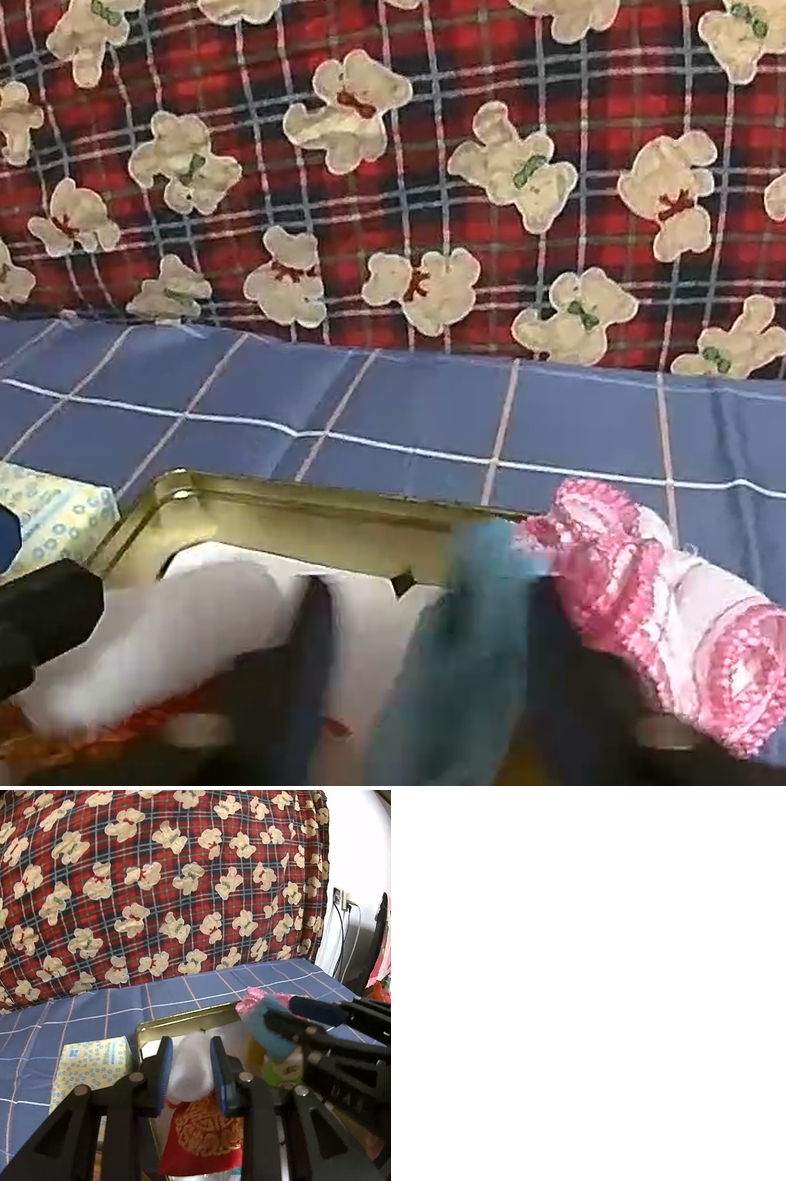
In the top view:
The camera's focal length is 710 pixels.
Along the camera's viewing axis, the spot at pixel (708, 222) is 37.0 cm out.
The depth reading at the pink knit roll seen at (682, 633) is 13.2 cm.
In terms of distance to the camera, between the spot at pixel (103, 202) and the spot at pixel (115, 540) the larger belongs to the spot at pixel (103, 202).
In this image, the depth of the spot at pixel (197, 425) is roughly 38.7 cm.
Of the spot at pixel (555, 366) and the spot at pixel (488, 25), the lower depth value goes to the spot at pixel (488, 25).
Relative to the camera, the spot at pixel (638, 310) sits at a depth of 41.3 cm.
